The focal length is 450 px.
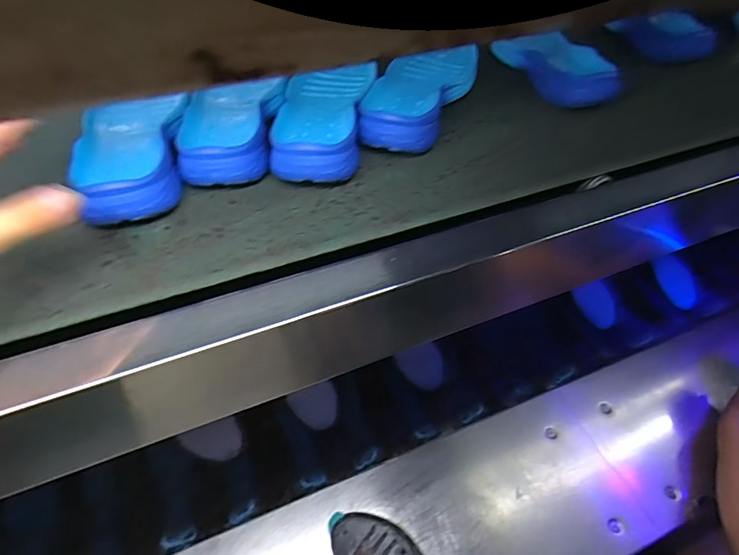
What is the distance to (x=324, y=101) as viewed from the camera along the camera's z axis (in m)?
0.498

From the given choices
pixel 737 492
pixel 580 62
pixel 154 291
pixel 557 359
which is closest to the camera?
pixel 154 291

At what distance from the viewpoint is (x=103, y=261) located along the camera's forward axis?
0.360 metres

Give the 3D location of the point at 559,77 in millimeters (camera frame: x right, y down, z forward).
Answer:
(217, -229, 508)

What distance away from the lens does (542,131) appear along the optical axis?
48.1 centimetres

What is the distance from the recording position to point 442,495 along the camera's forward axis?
0.627m

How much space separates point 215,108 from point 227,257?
20.7 centimetres

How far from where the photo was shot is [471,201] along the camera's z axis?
0.407 meters

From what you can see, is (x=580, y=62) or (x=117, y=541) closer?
(x=580, y=62)

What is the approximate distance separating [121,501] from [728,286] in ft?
4.201

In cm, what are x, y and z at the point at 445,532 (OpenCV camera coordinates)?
(10.1, 33.8, 59.7)

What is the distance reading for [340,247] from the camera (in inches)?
14.59

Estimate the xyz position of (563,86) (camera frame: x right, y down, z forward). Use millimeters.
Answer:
(219, -216, 503)

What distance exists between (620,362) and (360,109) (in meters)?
0.636

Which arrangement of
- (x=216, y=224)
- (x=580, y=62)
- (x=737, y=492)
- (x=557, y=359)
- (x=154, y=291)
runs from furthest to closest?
(x=557, y=359), (x=737, y=492), (x=580, y=62), (x=216, y=224), (x=154, y=291)

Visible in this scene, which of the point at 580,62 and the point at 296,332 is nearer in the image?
the point at 580,62

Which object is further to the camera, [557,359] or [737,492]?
[557,359]

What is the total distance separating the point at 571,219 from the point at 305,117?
27.7 centimetres

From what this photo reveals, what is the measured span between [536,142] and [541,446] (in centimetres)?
46.4

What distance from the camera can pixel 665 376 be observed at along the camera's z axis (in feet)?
2.708

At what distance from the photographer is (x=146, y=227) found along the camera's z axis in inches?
15.19

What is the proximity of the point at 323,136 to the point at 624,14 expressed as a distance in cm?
51.2

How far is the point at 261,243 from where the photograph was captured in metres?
0.371
